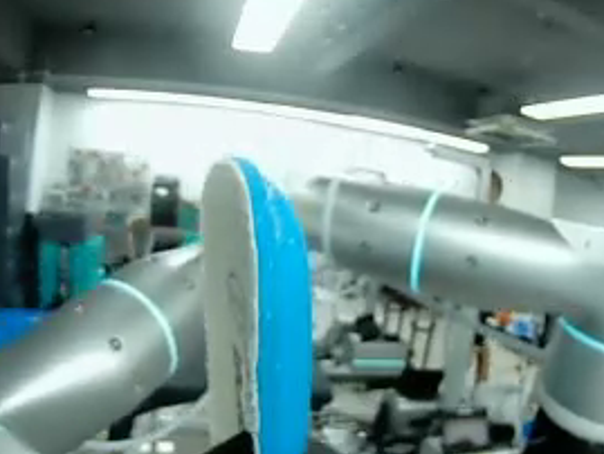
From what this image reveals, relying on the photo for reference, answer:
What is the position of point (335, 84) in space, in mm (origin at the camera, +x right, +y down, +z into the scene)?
(393, -1622, 5229)

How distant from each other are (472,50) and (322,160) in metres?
2.32

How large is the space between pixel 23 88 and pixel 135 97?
1.43m

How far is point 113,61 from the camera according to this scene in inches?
194.57

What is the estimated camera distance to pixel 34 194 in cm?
508.1

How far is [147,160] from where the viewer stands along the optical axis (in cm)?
537.6

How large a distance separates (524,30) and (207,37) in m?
3.15

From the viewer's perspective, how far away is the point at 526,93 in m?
4.55

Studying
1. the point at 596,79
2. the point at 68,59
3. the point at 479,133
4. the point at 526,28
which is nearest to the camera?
the point at 526,28

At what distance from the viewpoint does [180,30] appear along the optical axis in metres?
4.54

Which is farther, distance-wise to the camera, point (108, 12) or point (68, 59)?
point (68, 59)

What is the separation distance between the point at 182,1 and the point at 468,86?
3.11 metres

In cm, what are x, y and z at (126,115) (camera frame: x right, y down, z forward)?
(-206.0, -135.6, 529.0)

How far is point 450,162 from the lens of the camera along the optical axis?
5900 mm

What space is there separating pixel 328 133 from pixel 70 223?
4191 mm

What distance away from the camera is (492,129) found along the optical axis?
204.39 inches

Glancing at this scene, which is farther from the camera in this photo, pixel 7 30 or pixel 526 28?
pixel 7 30

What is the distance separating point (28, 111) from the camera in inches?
191.50

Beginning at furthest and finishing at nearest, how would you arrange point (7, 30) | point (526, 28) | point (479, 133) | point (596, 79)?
point (479, 133) > point (7, 30) > point (596, 79) > point (526, 28)

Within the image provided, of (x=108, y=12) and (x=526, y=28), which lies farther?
(x=108, y=12)

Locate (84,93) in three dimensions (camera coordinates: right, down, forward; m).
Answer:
(-2.597, -1.667, 5.168)

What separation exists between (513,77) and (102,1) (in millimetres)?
4053

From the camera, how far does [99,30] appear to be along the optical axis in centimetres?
460.2
